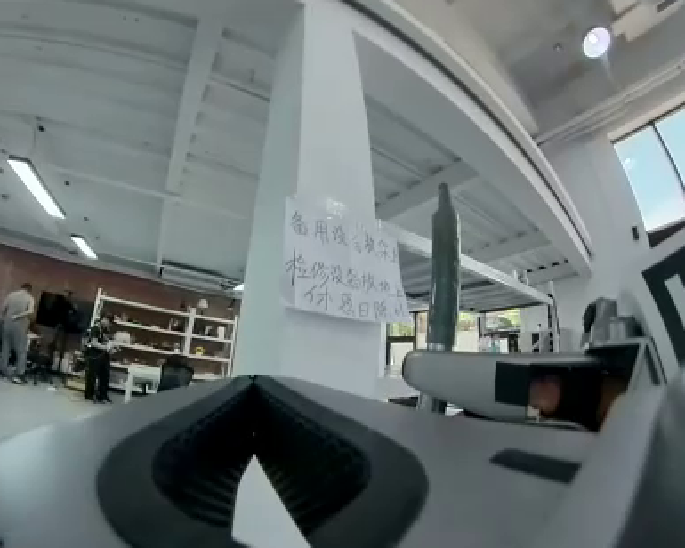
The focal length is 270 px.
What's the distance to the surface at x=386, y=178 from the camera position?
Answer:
roughly 226.9 centimeters
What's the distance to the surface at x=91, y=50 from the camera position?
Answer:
roughly 74.3 centimeters
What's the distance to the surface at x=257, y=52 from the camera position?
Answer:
roughly 108.4 centimeters
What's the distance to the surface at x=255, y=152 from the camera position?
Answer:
roughly 187.1 centimeters
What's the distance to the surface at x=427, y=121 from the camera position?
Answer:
roughly 132.5 centimeters
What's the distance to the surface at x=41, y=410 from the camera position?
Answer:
roughly 199.4 centimeters
